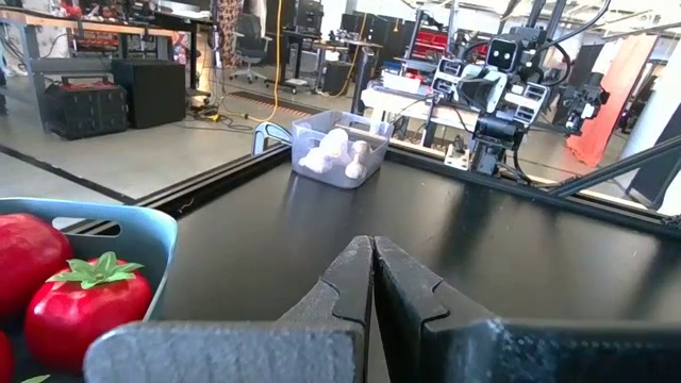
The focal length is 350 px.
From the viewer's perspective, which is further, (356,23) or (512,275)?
(356,23)

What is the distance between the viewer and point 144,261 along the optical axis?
10.45 inches

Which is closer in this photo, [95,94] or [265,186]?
[265,186]

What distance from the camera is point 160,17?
353.3 cm

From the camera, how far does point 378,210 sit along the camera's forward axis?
1.669 feet

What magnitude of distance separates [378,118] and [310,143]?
132.1cm

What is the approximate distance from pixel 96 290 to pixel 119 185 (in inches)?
92.23

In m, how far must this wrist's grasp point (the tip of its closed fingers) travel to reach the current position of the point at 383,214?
0.390

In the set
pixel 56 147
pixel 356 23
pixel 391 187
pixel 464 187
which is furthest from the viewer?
pixel 356 23

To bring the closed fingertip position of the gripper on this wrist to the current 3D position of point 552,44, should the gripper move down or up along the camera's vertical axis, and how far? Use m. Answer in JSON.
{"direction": "up", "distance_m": 0.266}

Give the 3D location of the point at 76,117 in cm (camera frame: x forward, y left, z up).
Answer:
(266.3, 208.3, 60.0)

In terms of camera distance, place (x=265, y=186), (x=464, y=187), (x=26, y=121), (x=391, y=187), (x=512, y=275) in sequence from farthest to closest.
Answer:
(x=26, y=121) → (x=464, y=187) → (x=391, y=187) → (x=265, y=186) → (x=512, y=275)

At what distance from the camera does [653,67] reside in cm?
415.9

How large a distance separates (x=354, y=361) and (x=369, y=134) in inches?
26.94

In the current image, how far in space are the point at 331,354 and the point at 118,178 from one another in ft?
8.758

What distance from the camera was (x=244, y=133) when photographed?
11.716 ft

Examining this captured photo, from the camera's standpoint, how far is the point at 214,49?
423.0cm

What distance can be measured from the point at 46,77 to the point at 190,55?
154.7 cm

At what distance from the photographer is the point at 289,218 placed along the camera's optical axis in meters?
0.443

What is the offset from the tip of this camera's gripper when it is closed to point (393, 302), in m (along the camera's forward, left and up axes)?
(-0.032, -0.001, -0.005)

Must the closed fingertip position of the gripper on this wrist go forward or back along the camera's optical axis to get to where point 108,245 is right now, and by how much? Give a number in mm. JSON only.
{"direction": "forward", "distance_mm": 147}

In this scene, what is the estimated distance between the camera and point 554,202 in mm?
653

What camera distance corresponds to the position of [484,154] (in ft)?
2.269

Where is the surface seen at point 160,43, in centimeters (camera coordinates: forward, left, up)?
(348.8, 186.5, 154.5)

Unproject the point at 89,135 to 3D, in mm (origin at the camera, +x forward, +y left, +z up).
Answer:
(2800, 2075, 482)

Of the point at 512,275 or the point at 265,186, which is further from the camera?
the point at 265,186

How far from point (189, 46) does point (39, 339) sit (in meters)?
4.419
